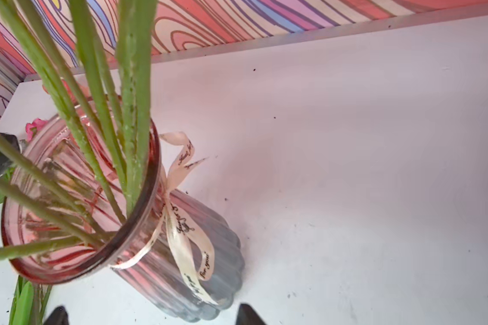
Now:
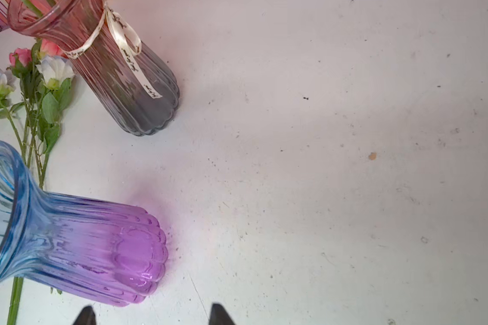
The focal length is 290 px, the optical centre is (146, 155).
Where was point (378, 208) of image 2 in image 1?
out of view
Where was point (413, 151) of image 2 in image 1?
out of view
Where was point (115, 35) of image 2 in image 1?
[176, 253]
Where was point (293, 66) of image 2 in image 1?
[436, 286]
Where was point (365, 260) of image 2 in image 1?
out of view
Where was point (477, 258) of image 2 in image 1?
out of view
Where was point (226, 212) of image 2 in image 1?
out of view
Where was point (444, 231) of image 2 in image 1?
out of view
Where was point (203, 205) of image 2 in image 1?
out of view
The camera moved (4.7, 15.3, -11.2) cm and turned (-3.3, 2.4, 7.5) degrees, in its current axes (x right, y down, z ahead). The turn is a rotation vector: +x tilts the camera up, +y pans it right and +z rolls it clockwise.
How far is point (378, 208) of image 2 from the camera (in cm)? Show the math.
In image 1: out of view, so can't triangulate
Estimated depth ≈ 26.2 cm
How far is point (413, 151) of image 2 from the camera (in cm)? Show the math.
In image 1: out of view, so can't triangulate
Estimated depth ≈ 26.5 cm
